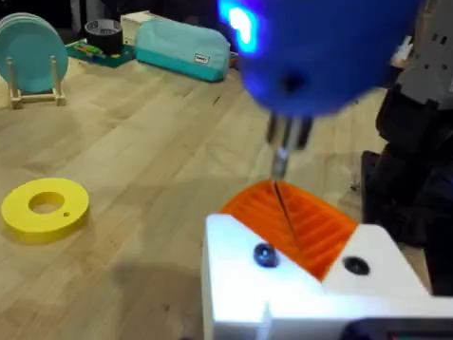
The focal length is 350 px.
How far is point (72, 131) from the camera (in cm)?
53.3
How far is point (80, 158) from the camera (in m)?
0.480
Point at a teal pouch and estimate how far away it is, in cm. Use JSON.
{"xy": [180, 47], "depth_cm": 76.8}
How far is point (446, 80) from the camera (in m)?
0.360
